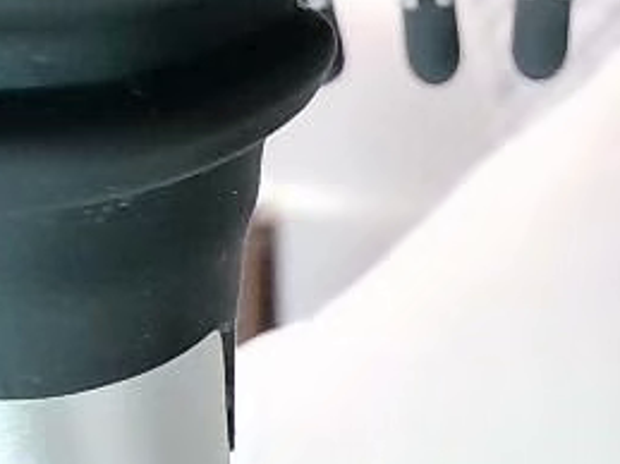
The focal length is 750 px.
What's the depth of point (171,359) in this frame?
8.4 centimetres.

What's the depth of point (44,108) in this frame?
6.1 centimetres.

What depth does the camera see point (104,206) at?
6.9 centimetres.

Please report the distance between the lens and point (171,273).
7.7 centimetres.

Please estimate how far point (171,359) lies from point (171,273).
1.2 centimetres.

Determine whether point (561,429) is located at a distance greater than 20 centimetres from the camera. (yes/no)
Yes.

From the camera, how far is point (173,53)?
6.4 centimetres.

